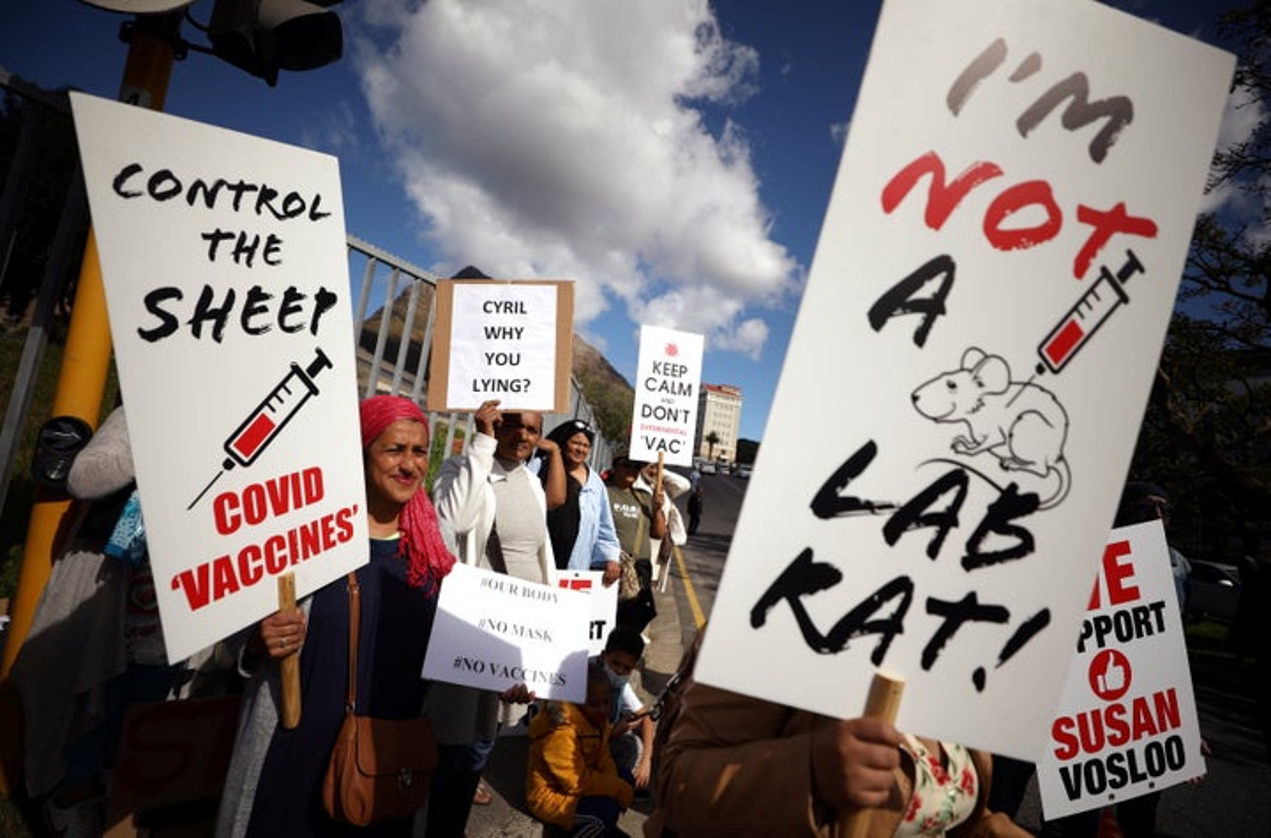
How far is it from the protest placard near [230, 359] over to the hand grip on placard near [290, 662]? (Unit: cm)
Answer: 50 cm
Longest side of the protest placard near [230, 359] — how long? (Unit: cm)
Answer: 75 cm
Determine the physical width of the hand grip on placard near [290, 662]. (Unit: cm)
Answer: 3 cm
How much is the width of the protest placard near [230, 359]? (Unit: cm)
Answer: 35 cm
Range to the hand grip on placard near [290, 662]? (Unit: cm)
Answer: 109 cm
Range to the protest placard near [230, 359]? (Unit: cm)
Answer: 100 cm
